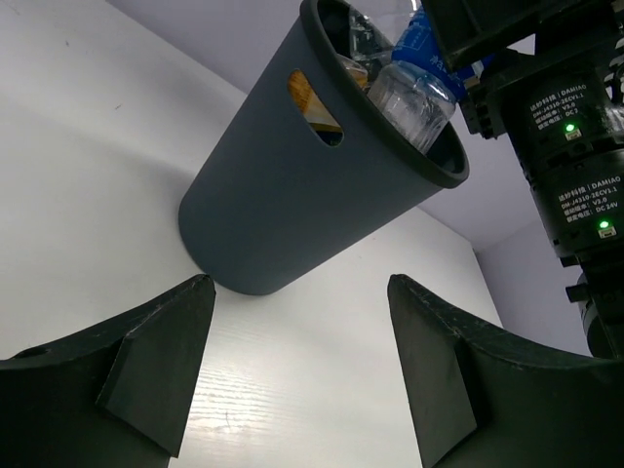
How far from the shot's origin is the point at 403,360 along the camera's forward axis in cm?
12.6

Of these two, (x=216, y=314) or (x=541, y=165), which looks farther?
(x=216, y=314)

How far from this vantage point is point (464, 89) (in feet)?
0.88

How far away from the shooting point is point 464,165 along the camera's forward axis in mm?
313

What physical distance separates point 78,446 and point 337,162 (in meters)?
0.23

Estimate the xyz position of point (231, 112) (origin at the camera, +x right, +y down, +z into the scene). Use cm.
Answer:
(-12.8, -19.5, 58.3)

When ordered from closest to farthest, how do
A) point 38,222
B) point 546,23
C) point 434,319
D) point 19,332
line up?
point 434,319, point 546,23, point 19,332, point 38,222

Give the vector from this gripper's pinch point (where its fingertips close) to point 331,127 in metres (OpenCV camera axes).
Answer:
(0.018, -0.095, 0.117)

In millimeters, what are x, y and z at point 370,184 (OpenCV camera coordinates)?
(42, -41, 283)

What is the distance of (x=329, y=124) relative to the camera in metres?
0.27

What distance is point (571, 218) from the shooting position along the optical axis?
0.21m

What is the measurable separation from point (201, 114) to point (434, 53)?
0.36 m

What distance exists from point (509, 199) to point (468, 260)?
17.1 cm

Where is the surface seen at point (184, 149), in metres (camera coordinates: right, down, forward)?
(-0.161, -0.112, 0.472)

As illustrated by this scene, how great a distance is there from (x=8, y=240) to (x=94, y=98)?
0.20m

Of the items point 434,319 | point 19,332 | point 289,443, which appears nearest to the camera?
point 434,319

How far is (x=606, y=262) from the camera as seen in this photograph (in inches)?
8.26

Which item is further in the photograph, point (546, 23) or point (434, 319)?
point (546, 23)

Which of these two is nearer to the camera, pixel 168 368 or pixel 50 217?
pixel 168 368

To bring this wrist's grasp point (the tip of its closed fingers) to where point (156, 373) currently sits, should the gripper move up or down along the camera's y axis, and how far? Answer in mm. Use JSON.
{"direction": "down", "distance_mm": 18}

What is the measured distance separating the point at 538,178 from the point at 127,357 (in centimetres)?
23.2

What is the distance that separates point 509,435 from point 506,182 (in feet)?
2.93

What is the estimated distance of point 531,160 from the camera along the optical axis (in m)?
0.23

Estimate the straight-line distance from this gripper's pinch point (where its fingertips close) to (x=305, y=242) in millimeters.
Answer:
193

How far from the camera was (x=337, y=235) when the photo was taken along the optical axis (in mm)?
337

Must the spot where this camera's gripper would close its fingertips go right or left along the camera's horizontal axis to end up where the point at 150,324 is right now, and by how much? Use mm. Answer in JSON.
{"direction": "left", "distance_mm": 35}

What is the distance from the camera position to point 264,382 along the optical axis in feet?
1.22
